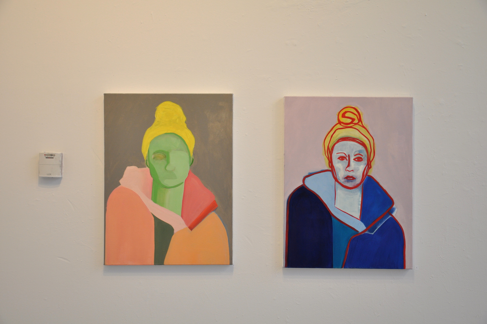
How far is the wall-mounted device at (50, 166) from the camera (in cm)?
203.9
